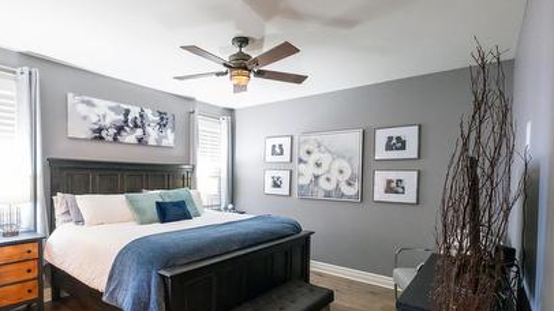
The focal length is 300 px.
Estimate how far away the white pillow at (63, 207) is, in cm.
319.9
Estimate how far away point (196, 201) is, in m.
4.133
